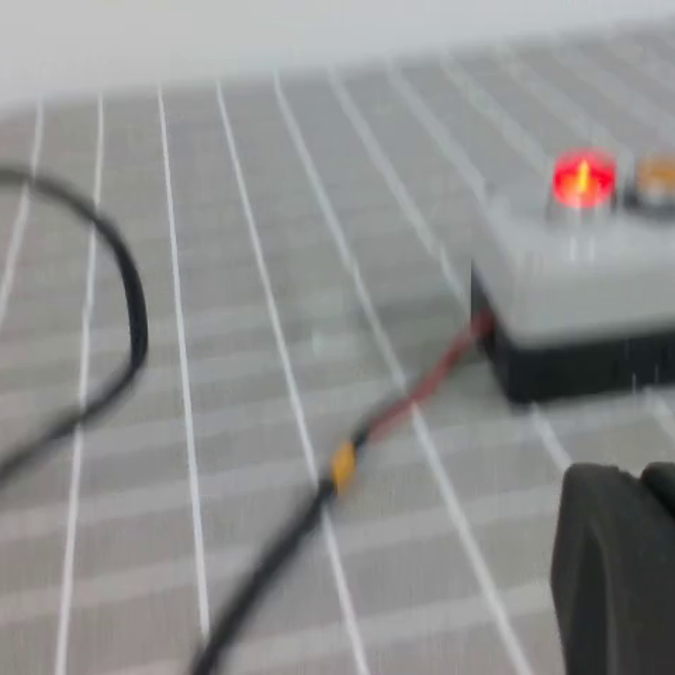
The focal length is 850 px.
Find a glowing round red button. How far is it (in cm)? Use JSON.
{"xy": [584, 176], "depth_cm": 33.7}
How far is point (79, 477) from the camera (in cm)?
35.8
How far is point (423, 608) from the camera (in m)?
0.289
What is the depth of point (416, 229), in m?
0.494
